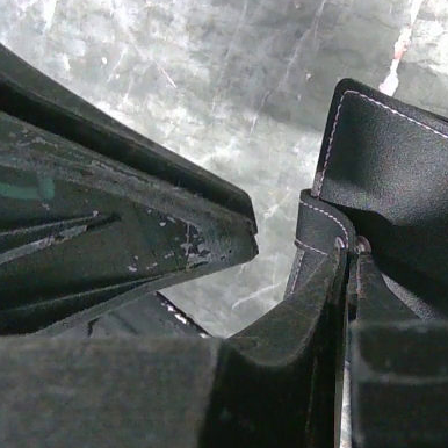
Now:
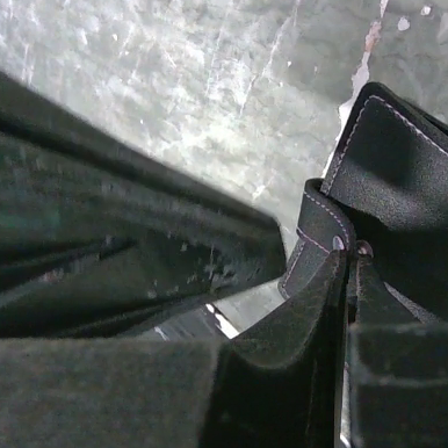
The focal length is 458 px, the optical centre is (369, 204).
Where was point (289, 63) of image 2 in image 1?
[309, 75]
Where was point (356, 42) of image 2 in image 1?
[384, 50]
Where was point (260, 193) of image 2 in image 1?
[273, 213]
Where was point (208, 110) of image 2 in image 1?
[213, 130]
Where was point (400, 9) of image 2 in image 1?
[433, 15]
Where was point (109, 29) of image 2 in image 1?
[98, 53]
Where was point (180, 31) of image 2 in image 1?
[182, 50]
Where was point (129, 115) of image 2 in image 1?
hidden
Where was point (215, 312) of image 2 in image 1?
hidden
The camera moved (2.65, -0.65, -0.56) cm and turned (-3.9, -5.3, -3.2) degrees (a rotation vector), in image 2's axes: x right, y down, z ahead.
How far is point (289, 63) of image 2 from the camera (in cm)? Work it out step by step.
Same point in image 1: (309, 75)
Lens distortion: small
With the camera's turn undone = (309, 75) rotated by (3.9, 5.3, 3.2) degrees = (359, 40)
Parallax in x = 359 − 289 = 70 px
Pixels from centre = 359 − 369 = -10 px
Depth = (focal length × move right − pixels from centre × move ahead) ÷ parallax = (458 × 2.65 − (-10) × (-0.56)) ÷ 70 = (1213.7 − 5.6) ÷ 70 = 1208.1 ÷ 70 = 17.3 cm
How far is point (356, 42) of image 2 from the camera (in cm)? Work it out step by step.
Same point in image 1: (384, 50)
Lens distortion: small
With the camera's turn undone = (384, 50) rotated by (3.9, 5.3, 3.2) degrees = (437, 15)
Parallax in x = 437 − 356 = 81 px
Pixels from centre = 437 − 369 = 68 px
Depth = (focal length × move right − pixels from centre × move ahead) ÷ parallax = (458 × 2.65 − 68 × (-0.56)) ÷ 81 = (1213.7 − (-38.08)) ÷ 81 = 1251.78 ÷ 81 = 15.5 cm
